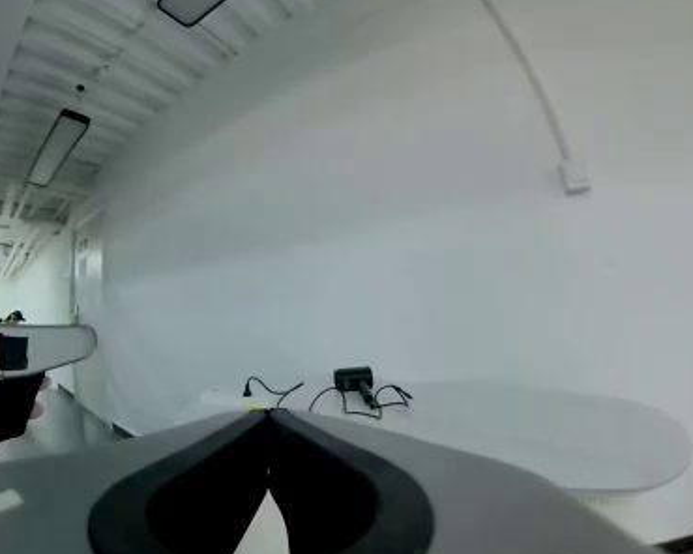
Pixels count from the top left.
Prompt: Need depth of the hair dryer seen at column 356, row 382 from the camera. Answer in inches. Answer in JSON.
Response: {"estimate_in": 33.7}

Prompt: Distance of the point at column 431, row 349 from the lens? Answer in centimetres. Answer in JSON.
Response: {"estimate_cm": 91.2}

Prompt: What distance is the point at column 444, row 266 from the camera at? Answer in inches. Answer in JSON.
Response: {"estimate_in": 36.1}

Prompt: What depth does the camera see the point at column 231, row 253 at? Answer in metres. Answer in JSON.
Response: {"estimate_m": 1.253}

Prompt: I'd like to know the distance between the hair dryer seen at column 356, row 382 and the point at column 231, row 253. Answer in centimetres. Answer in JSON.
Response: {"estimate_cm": 82.7}

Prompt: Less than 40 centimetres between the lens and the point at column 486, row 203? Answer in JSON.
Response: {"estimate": false}

